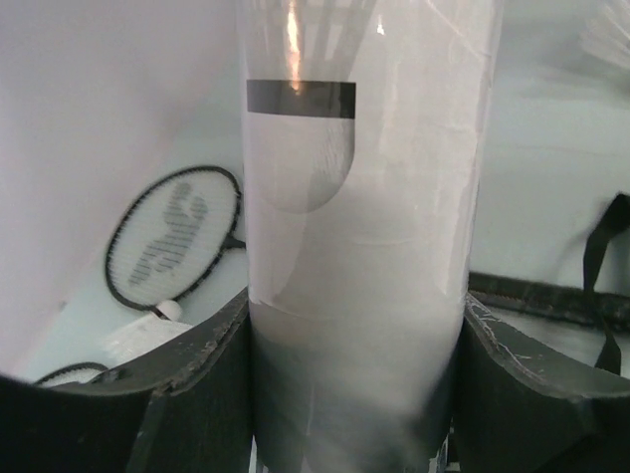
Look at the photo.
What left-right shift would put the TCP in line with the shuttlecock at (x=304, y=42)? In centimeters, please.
Left by 0.8 cm

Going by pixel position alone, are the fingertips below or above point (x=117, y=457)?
Above

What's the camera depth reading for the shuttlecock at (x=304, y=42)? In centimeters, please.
Roughly 7.3 cm

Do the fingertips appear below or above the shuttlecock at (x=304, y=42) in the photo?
Below

